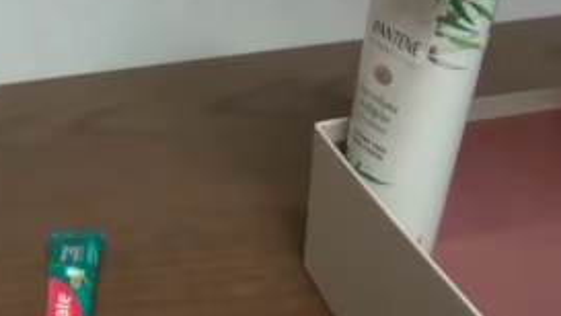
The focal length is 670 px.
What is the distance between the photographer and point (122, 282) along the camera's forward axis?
363 millimetres

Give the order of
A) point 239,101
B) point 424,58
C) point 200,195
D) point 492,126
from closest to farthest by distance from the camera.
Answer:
point 424,58 < point 492,126 < point 200,195 < point 239,101

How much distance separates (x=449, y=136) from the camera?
11.71 inches

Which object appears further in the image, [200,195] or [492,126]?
[200,195]

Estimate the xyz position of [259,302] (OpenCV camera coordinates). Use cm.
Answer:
(-1.2, 7.7, 35.6)

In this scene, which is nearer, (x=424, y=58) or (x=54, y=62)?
(x=424, y=58)

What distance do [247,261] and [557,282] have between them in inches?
6.57

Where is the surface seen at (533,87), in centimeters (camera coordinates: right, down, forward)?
(20.9, -6.0, 60.3)

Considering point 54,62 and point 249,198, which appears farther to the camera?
point 54,62

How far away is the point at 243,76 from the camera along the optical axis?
605 millimetres

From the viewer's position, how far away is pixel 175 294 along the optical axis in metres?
0.358

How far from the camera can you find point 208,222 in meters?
0.415

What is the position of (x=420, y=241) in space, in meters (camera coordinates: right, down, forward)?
(0.063, 0.039, 0.325)

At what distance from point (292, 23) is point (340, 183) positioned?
14.46 inches

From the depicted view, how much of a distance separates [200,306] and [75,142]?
20.4cm

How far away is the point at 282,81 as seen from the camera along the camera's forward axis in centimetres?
59.9

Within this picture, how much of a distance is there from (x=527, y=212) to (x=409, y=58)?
18.0cm

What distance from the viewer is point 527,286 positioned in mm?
380

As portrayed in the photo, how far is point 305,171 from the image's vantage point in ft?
1.555

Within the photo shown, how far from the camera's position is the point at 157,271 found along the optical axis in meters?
0.372

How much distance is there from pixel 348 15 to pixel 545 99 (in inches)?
12.41

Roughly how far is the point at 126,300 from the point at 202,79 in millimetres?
289

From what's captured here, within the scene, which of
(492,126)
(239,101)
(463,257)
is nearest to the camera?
(492,126)
